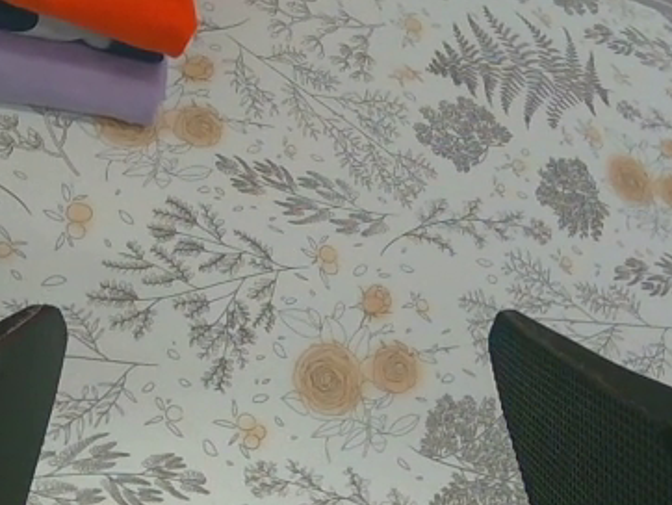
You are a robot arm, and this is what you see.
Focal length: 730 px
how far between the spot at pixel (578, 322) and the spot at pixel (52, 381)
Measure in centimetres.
39.1cm

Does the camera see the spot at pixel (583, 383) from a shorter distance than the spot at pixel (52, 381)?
yes

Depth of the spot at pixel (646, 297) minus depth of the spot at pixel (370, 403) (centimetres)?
10.9cm

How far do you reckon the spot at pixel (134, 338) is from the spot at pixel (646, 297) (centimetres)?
34.2cm

